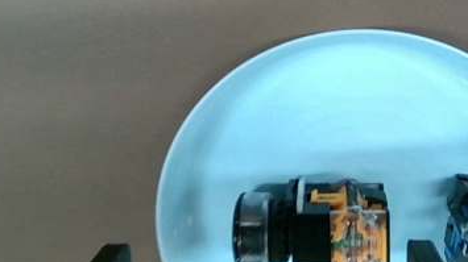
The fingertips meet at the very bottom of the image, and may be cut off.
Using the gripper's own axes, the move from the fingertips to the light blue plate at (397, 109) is 5.2 centimetres right, 3.6 centimetres up and 6.5 centimetres forward.
